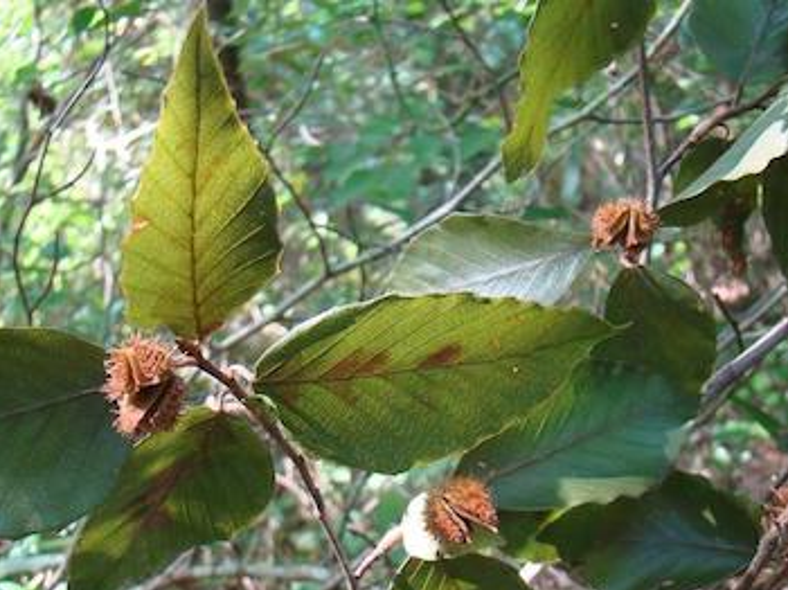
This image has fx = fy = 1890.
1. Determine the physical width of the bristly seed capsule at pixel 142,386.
0.6 inches
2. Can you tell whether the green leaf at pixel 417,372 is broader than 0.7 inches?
Yes
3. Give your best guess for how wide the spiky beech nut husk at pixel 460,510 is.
0.6 inches
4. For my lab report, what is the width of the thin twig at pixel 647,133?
0.1 inches
